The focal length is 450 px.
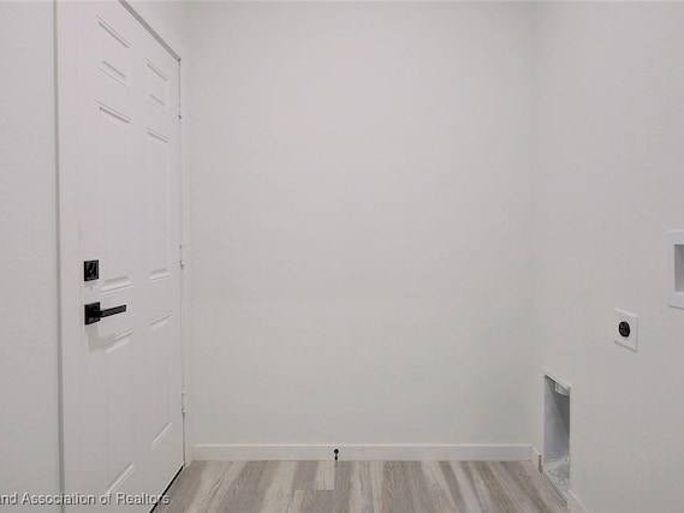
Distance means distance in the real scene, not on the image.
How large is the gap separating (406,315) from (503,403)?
2.32 feet

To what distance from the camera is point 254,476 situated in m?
2.26

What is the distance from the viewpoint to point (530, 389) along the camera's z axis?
2.43m

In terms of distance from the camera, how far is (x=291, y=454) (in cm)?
242

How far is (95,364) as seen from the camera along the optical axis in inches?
59.5

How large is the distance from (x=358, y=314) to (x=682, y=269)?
1449 mm

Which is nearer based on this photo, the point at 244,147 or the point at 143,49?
the point at 143,49

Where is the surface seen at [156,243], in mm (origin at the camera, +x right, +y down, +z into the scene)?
(-835, -60, 1999)

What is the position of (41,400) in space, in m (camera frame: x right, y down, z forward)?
(-0.86, 0.41, 1.27)

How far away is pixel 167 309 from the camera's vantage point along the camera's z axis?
2.12 metres

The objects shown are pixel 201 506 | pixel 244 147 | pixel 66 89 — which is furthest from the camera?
pixel 244 147

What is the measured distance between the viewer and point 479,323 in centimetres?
242

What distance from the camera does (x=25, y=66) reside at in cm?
120

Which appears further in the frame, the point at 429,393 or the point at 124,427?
the point at 429,393

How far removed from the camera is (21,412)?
1.19 meters

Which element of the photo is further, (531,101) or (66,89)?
(531,101)

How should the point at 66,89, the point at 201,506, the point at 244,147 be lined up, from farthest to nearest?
the point at 244,147, the point at 201,506, the point at 66,89

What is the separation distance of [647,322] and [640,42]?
93 centimetres

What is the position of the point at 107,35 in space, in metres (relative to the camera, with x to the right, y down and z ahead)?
(-0.84, -0.80, 1.59)

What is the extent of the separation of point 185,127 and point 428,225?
137cm

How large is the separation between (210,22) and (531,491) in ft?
9.39

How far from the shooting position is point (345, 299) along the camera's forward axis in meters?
2.42

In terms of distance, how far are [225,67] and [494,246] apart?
5.67ft
